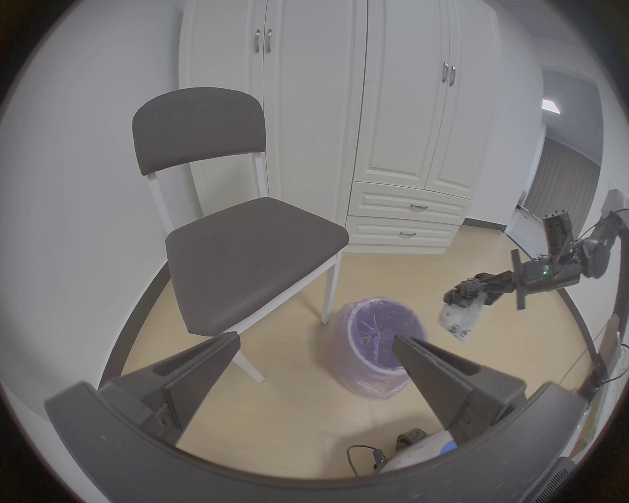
Estimate the distance that separates the surface at (214, 374) and the surface at (371, 342). [cm] Format: JSON
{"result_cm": 49.5}
Is the surface at (419, 163) farther from the camera than the surface at (290, 105), or is it the other way around? Format: JSON
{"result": "surface at (419, 163)"}
Estimate the distance from the camera to the surface at (387, 343). [cm] Format: JSON
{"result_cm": 45.0}
I need to know if the surface at (320, 138) is closer than 30 centimetres to the camera. Format: JSON
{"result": false}
does the surface at (371, 342) sit further than 20 centimetres away from the lens
Format: JSON
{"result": true}
How far is the surface at (387, 343) to the surface at (290, 105)? [cm] Format: JSON
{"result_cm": 92.3}
If you measured from the camera, how much farther would the surface at (194, 187) be than the surface at (214, 374)? [cm] Format: JSON
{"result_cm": 89.8}
What's the straight distance from the surface at (419, 163) over to the surface at (320, 138)? [cm] Format: JSON
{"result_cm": 49.5}
